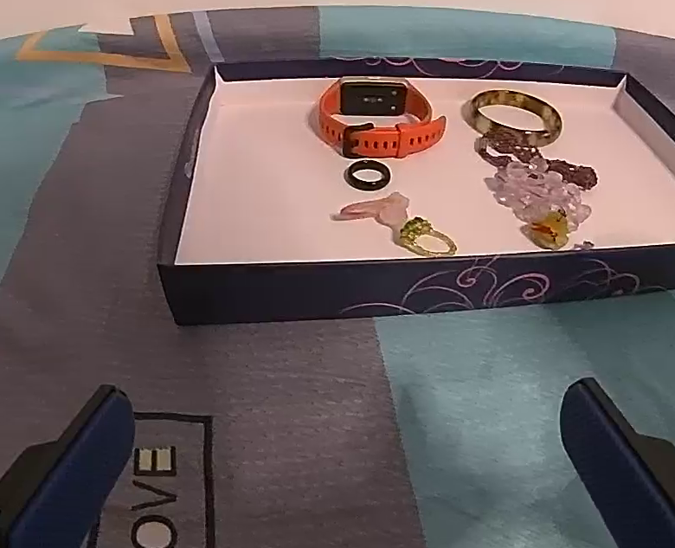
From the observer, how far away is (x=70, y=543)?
7.5 centimetres

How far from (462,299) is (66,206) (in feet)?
0.662

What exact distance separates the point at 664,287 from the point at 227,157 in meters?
0.235

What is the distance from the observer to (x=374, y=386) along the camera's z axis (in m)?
0.187

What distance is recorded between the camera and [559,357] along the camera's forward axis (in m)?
0.195

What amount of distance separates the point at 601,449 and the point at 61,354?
7.34 inches

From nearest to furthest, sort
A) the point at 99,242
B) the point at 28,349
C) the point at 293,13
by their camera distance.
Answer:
the point at 28,349 < the point at 99,242 < the point at 293,13

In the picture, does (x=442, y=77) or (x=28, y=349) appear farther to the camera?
(x=442, y=77)

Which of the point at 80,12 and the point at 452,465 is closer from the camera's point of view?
the point at 452,465

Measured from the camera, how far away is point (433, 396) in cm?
18.3

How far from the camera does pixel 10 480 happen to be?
0.071 m

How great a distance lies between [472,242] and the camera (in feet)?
0.784

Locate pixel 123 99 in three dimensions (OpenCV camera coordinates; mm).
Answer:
(-151, -120, 337)

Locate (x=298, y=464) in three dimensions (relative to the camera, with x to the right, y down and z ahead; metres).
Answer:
(-0.013, 0.062, 0.164)

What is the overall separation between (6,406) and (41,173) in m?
0.161

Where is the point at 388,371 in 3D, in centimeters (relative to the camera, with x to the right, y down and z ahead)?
(1.9, 3.6, 19.1)

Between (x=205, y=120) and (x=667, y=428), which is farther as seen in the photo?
(x=205, y=120)

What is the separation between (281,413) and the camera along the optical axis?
17.8cm

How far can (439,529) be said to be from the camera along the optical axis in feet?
0.486

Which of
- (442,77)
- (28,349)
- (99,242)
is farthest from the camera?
(442,77)

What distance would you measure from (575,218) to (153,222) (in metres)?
0.208

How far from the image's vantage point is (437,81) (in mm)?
331

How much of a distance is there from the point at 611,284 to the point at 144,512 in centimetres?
20.2
